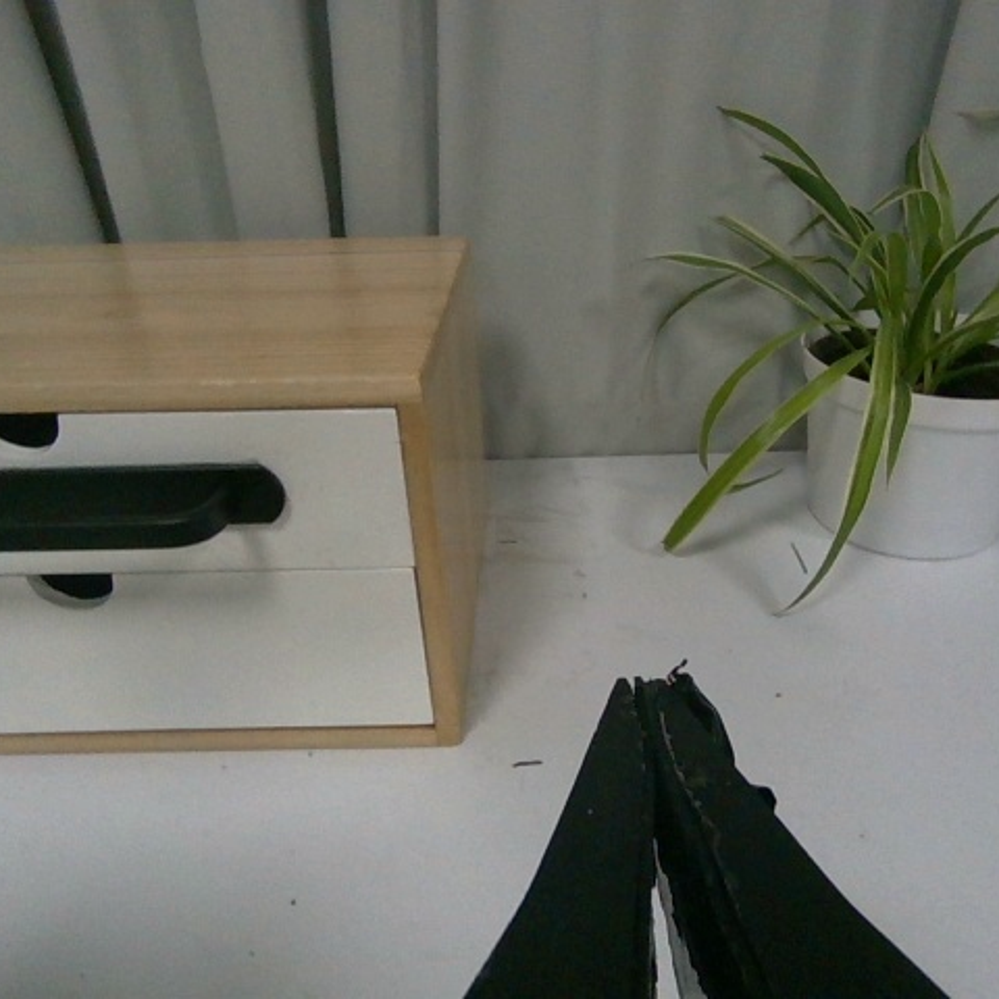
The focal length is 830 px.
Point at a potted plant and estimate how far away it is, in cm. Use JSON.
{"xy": [912, 363], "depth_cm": 52.5}
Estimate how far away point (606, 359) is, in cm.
64.5
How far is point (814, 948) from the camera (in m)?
0.061
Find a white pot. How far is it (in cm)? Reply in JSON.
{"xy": [968, 448], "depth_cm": 50.4}
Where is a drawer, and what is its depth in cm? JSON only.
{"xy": [188, 650], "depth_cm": 39.4}
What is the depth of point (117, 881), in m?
0.371
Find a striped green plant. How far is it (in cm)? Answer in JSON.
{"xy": [881, 286], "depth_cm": 52.2}
